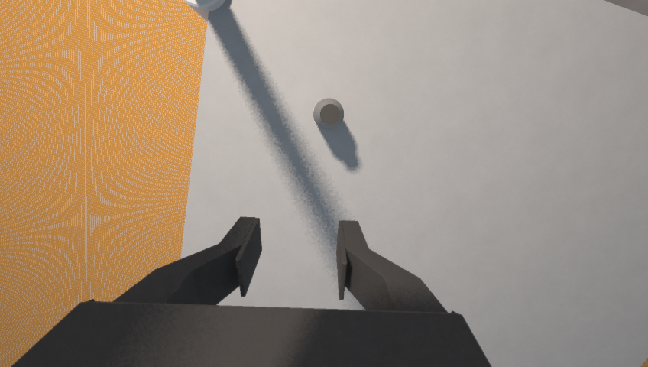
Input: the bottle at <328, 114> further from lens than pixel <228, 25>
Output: no
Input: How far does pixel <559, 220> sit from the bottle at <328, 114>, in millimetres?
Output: 610
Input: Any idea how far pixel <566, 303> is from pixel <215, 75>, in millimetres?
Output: 997
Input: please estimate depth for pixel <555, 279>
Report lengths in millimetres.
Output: 612
